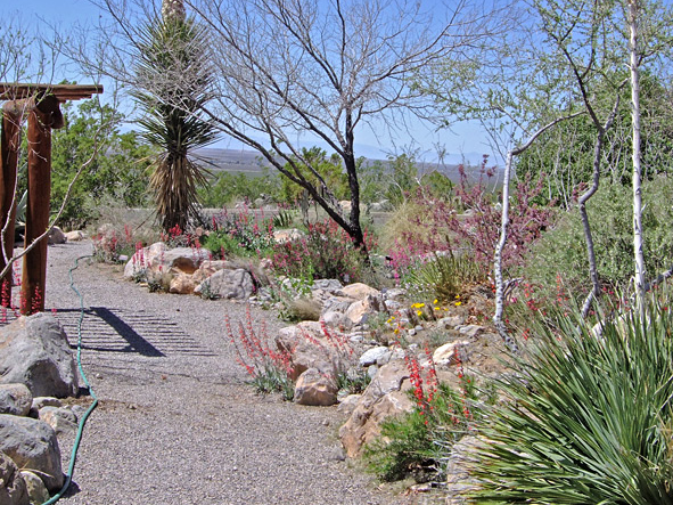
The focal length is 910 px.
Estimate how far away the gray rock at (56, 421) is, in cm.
613.7
